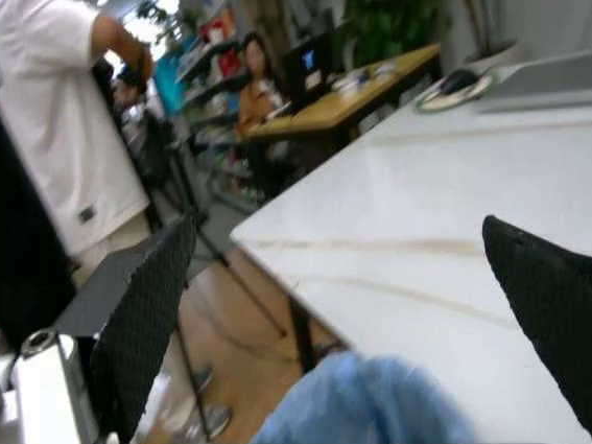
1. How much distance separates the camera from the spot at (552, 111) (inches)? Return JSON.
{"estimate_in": 23.7}
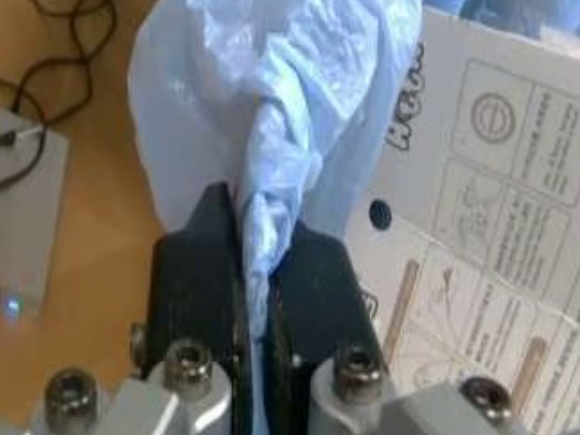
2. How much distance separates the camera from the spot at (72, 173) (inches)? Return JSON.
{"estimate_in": 41.2}
